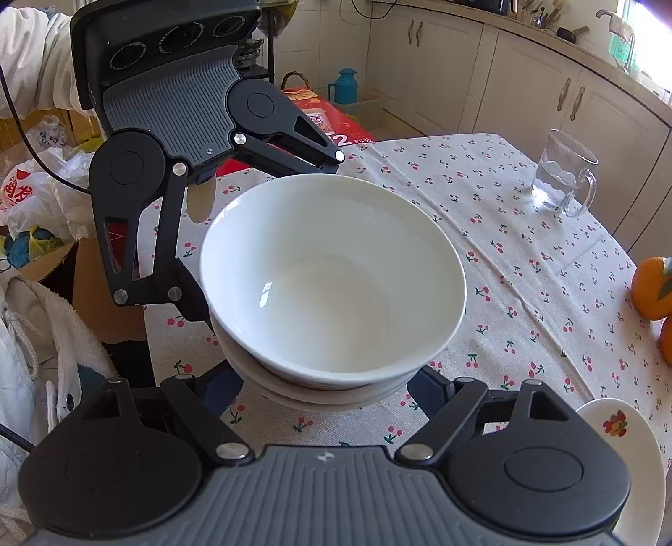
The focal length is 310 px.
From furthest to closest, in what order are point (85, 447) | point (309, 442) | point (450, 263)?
1. point (309, 442)
2. point (450, 263)
3. point (85, 447)

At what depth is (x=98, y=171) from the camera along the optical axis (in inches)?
4.49

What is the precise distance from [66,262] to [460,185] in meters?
0.73

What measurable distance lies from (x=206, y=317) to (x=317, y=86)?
1.79m

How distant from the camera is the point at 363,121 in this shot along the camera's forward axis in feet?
5.04

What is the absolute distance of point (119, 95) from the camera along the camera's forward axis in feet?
0.36

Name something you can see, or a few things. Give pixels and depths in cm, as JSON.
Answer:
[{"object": "red box", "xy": [336, 122], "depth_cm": 48.5}]

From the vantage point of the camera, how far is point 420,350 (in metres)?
0.10

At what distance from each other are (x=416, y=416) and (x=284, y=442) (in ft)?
0.28

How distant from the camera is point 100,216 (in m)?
0.12

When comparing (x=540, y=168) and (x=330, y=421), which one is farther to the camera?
(x=540, y=168)

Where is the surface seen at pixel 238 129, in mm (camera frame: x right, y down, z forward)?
(-49, -90, 155)

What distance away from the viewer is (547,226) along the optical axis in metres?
0.32

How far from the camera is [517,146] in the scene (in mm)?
980

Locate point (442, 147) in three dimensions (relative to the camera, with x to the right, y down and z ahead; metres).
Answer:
(0.170, -0.206, 0.402)

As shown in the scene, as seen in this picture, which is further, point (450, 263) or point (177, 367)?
point (177, 367)

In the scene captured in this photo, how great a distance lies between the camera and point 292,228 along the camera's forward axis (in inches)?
5.72

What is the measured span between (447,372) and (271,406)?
121mm
